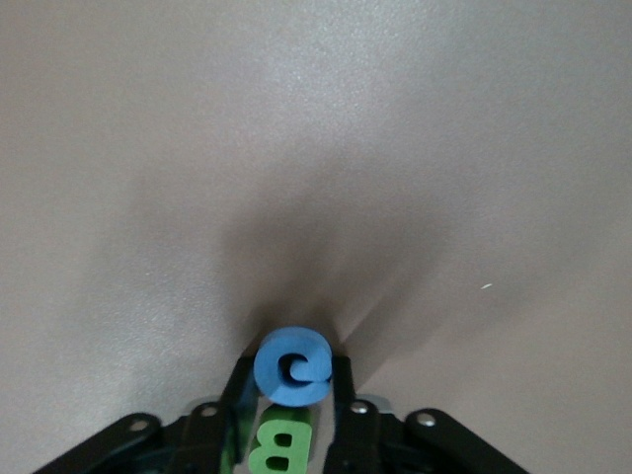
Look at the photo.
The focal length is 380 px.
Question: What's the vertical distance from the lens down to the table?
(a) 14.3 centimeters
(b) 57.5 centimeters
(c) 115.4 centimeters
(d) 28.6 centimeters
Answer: a

